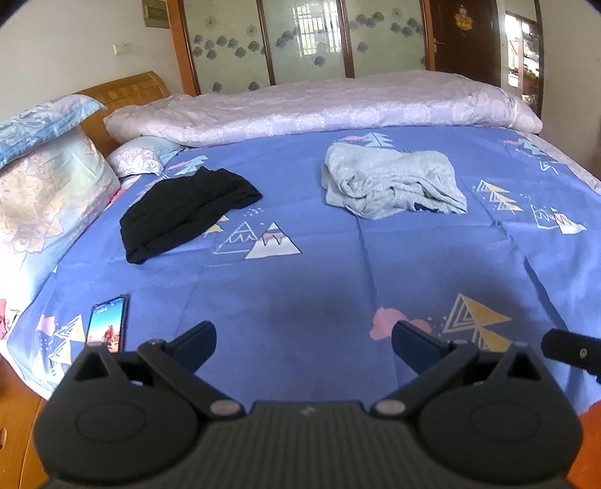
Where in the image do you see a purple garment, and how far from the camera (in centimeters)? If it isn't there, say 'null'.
null
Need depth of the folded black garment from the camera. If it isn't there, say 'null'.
about 49.4 cm
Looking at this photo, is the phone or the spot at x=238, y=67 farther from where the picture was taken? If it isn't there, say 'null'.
the spot at x=238, y=67
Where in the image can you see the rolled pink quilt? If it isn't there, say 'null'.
x=319, y=105
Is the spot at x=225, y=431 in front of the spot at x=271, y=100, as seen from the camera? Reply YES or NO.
YES
